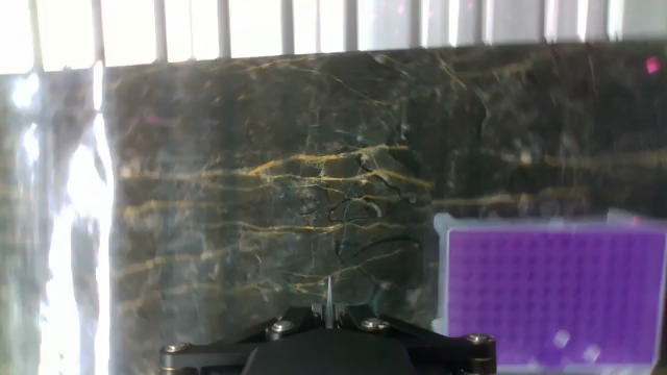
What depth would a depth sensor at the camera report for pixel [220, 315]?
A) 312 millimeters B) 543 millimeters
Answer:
A
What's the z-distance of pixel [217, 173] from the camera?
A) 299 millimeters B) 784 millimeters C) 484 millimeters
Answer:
A
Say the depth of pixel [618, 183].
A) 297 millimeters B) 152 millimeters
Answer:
A
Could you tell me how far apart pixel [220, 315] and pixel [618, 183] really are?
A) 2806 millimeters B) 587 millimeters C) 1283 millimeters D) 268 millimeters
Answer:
D
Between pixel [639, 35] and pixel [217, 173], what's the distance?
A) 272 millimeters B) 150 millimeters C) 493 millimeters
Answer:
A
